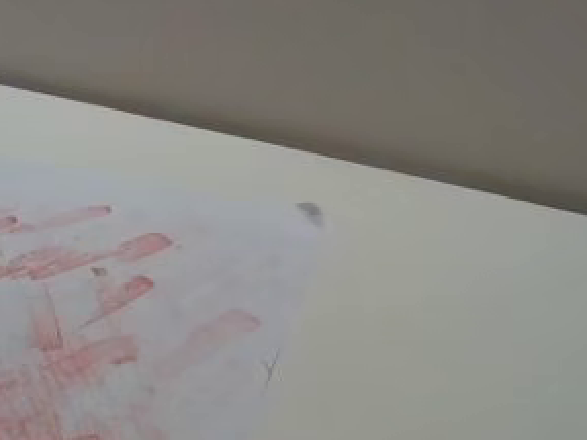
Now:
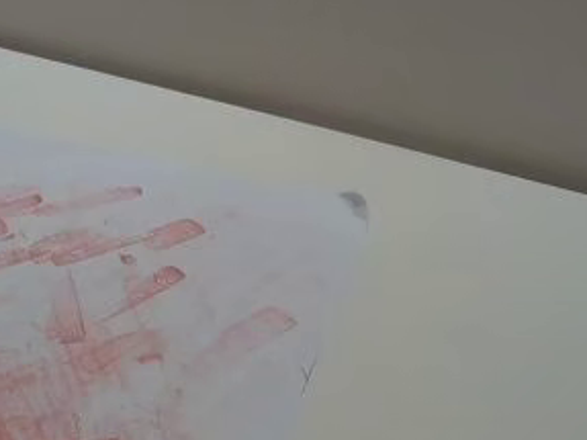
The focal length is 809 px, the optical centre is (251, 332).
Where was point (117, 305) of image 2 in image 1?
[92, 314]
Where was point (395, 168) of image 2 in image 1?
[347, 180]
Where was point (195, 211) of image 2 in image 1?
[162, 226]
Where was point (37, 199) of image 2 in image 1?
[13, 220]
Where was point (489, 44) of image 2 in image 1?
[427, 62]
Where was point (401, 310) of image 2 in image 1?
[356, 308]
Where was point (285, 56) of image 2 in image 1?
[241, 79]
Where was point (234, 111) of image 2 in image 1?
[196, 132]
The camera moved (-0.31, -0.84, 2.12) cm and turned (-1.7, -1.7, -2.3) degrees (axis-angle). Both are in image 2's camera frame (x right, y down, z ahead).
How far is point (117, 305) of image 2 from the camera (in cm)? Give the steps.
Match in image 1: (92, 314)
Lens distortion: small
Corrected for the turn = (92, 314) rotated by (1.7, 1.7, 2.3) degrees = (118, 284)
Disparity in y = 284 − 305 = -21 px
Pixels from centre = 284 − 332 = -48 px
Depth = (focal length × move down − pixels from centre × move ahead) ÷ disparity = (809 × (-0.84) − (-48) × 2.12) ÷ (-21) = (-679.56 − (-101.76)) ÷ (-21) = -577.8 ÷ (-21) = 27.5 cm
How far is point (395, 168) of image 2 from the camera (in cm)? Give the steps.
Match in image 1: (347, 180)
Lens distortion: small
Corrected for the turn = (347, 180) rotated by (1.7, 1.7, 2.3) degrees = (379, 159)
Disparity in x = 379 − 395 = -16 px
Pixels from centre = 379 − 251 = 128 px
Depth = (focal length × move right − pixels from centre × move ahead) ÷ disparity = (809 × (-0.31) − 128 × 2.12) ÷ (-16) = (-250.79 − 271.36) ÷ (-16) = -522.15 ÷ (-16) = 32.6 cm
